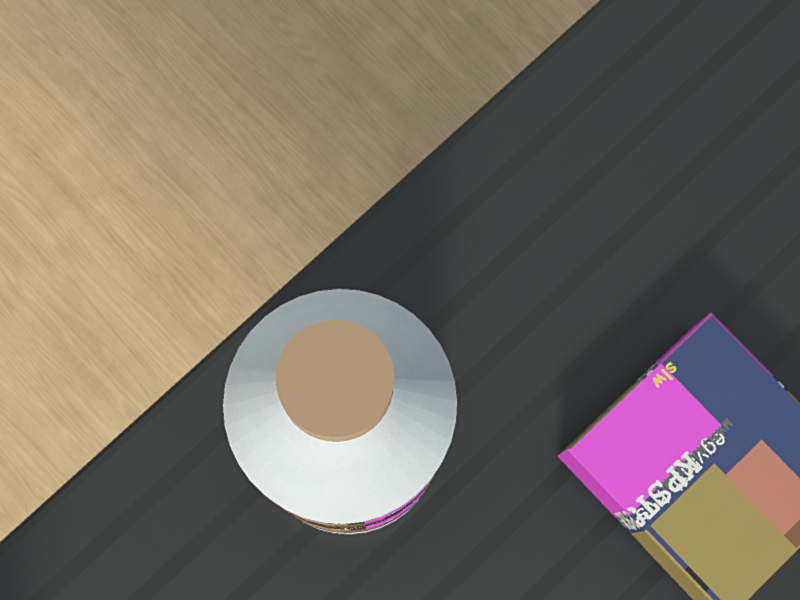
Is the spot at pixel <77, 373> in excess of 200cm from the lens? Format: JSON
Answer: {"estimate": false}
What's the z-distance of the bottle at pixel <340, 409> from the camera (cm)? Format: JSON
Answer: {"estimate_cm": 33.8}
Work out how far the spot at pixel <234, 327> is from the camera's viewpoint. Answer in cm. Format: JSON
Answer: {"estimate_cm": 145.5}
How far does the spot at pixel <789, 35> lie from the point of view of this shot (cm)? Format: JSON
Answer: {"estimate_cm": 54.3}
